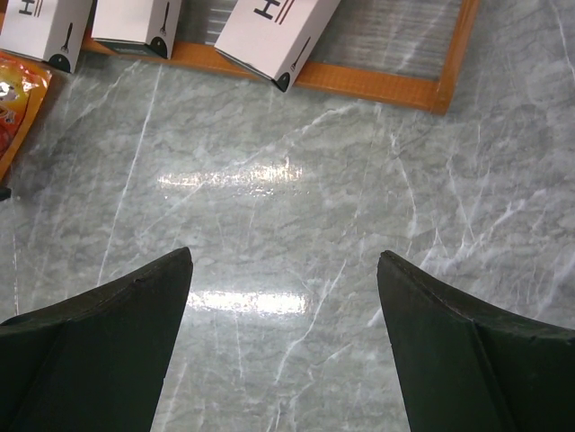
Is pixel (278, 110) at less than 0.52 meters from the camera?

Yes.

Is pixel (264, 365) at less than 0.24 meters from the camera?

No.

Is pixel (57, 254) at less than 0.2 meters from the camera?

No.

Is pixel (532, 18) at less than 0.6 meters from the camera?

Yes.

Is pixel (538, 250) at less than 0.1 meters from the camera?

No.

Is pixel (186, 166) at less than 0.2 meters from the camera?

No.

